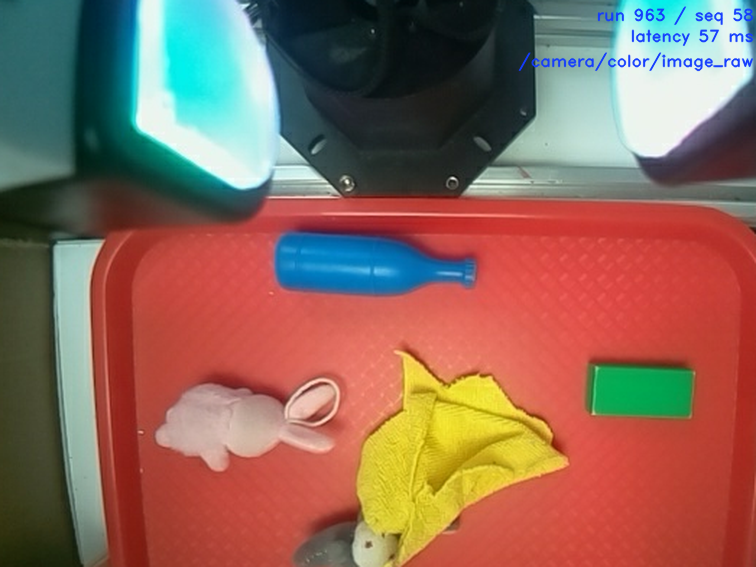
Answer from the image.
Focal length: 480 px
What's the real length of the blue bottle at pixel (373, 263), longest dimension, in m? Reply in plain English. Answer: In the real world, the longest dimension of the blue bottle at pixel (373, 263) is about 0.110m.
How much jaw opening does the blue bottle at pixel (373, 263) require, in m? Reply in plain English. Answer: The real width of the blue bottle at pixel (373, 263) is roughly 0.032m.
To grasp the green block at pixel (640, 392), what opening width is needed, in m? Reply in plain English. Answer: The real-world width of the green block at pixel (640, 392) is close to 0.029m.
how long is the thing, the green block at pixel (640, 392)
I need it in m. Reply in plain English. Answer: Along its longest axis, the green block at pixel (640, 392) measures 0.061m.
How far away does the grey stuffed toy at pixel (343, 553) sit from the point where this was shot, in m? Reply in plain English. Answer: In camera coordinates, the grey stuffed toy at pixel (343, 553) has a depth of 0.258m.
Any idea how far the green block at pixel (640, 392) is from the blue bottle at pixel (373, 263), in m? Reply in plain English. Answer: From the green block at pixel (640, 392) to the blue bottle at pixel (373, 263) it is 0.168m.
